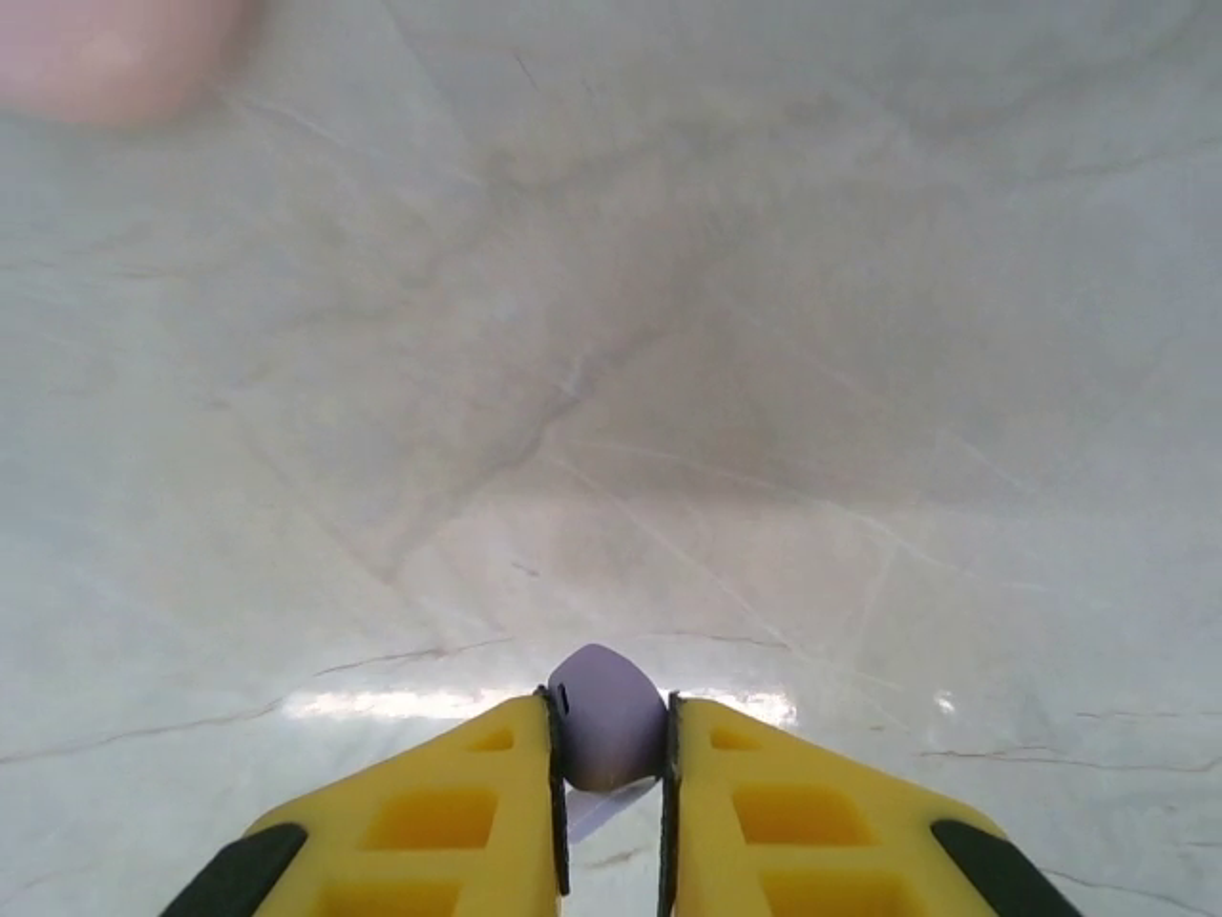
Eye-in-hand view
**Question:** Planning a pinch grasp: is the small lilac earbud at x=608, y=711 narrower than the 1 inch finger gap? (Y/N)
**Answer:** Y

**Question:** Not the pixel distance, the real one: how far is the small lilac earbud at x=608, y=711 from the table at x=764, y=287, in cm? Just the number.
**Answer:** 6.9

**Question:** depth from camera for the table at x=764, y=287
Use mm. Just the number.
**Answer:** 117

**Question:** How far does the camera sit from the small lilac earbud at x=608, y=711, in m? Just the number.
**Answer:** 0.084

